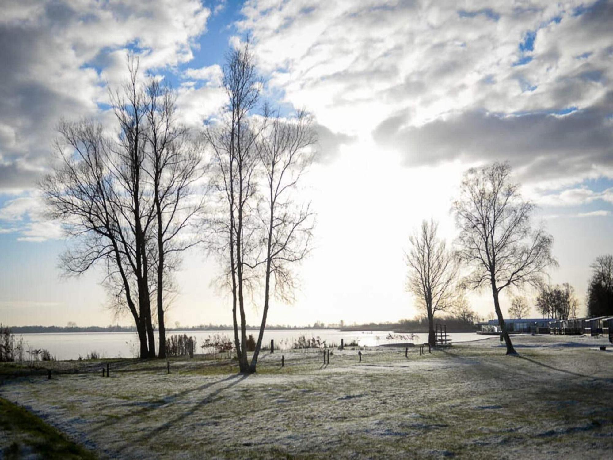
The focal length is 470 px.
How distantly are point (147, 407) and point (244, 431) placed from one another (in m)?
4.62

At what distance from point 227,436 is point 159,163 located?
1094 inches

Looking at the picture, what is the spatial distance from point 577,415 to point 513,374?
31.9ft

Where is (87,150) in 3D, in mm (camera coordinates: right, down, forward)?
(-16444, -5958, 35188)

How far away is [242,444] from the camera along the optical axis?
10531 mm

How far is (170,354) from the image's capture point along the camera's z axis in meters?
42.1

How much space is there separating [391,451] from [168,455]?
4.62 meters

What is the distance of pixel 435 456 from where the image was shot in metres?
9.50

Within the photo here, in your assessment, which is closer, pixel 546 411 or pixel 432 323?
pixel 546 411

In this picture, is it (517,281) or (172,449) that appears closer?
(172,449)

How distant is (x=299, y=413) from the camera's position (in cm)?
1366

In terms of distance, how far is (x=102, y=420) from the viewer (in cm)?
1272

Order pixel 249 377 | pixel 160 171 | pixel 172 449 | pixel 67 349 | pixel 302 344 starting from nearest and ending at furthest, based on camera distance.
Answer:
pixel 172 449, pixel 249 377, pixel 160 171, pixel 302 344, pixel 67 349

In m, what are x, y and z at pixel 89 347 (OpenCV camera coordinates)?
(-34.19, 18.56, 73.88)

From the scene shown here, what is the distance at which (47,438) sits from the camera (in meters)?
10.7

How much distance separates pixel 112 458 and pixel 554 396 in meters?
13.6

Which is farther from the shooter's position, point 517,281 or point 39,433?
point 517,281

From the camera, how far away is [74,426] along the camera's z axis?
12156 mm

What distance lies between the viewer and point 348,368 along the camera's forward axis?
85.8 feet

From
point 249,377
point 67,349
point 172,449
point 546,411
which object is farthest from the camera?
point 67,349

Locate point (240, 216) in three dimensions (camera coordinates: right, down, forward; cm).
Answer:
(-369, -73, 2614)

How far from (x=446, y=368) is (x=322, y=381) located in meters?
8.66

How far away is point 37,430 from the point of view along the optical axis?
11500 mm
